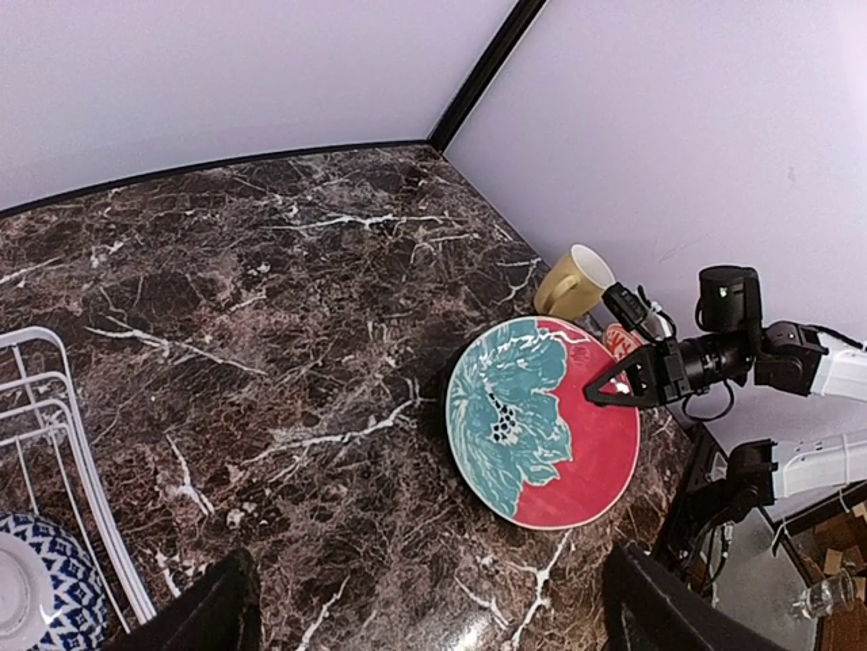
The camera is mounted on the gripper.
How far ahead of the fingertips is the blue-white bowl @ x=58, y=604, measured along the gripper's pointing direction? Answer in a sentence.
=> The forward distance from the fingertips along the tool axis to the blue-white bowl is 1.0 inches.
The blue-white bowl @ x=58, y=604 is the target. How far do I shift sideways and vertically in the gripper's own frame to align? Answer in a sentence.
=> The gripper should go 7.8 inches to the left and 4.6 inches down.
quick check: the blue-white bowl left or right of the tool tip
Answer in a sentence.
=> With the gripper as reference, the blue-white bowl sits to the left.
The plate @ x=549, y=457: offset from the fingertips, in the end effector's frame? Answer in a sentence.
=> Go 4.9 inches to the right, 8.4 inches down and 11.5 inches forward.
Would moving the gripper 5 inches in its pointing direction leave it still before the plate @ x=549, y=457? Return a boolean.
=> True
